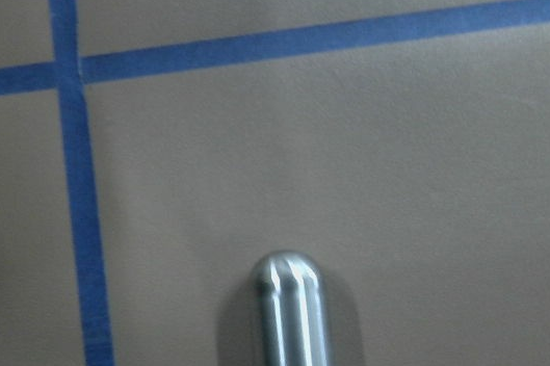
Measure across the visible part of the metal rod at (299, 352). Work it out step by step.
Actual size: about 2.0 cm
Edge pixels: (264, 356), (330, 349)
Apparent size = sqrt((330 - 264)^2 + (356 - 349)^2) = 66 px
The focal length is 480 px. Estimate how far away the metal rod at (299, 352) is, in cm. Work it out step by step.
Depth = focal length * actual size / apparent size = 480 * 2.0 / 66 = 14.5 cm
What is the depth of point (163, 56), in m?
0.167
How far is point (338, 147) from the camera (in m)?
0.164
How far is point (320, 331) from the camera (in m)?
0.144
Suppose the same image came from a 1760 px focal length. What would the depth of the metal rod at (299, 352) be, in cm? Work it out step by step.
Depth = focal length * actual size / apparent size = 1760 * 2.0 / 66 = 53.3 cm
